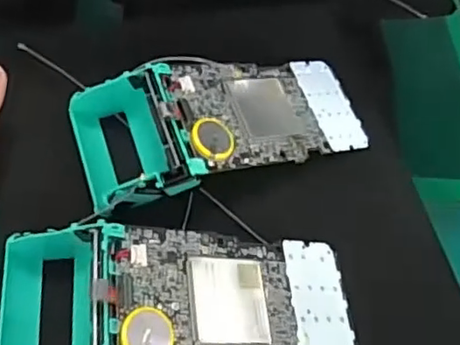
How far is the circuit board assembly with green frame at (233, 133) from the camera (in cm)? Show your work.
Edges: (78, 150), (341, 84)
Actual size ≈ 15.9 cm
Size in pixels = √((341 - 78)² + (150 - 84)²) = 271 px
Focal length ≈ 580 px
Depth = focal length · actual size / size in pixels = 580 · 15.9 / 271 = 34.0 cm
